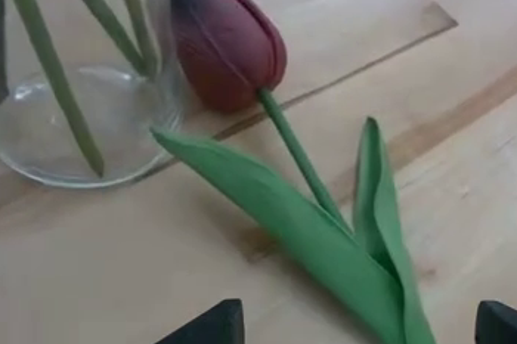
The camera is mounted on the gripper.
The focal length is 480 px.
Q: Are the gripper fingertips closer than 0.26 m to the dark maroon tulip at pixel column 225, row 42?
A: Yep.
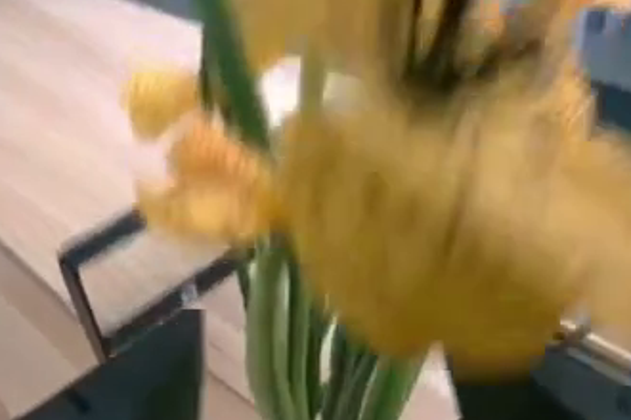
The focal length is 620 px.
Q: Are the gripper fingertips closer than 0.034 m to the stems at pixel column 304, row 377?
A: Yep.
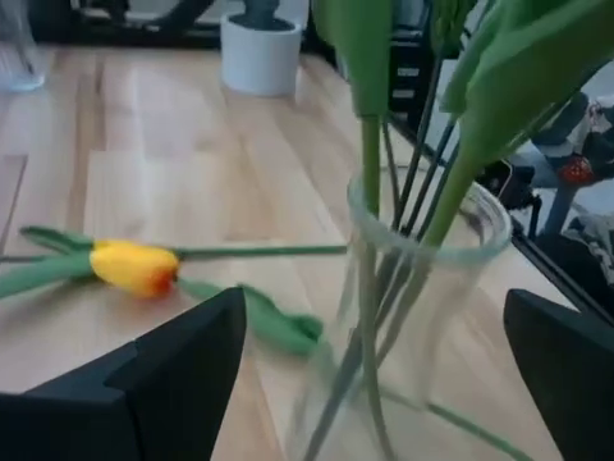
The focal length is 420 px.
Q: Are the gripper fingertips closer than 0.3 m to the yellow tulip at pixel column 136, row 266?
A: Yep.
